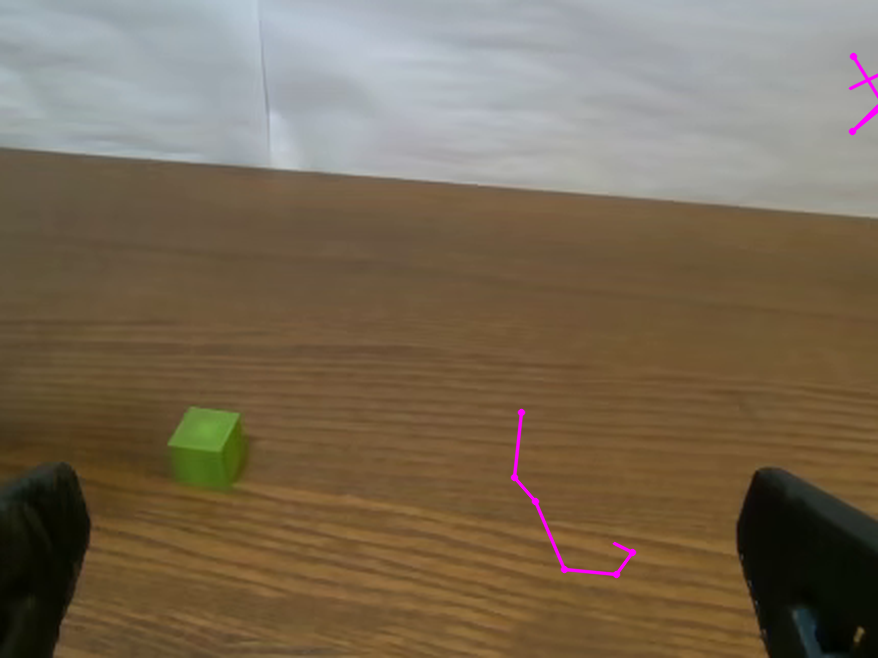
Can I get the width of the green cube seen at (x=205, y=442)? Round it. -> 0.04 metres
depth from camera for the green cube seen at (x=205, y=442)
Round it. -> 0.31 metres
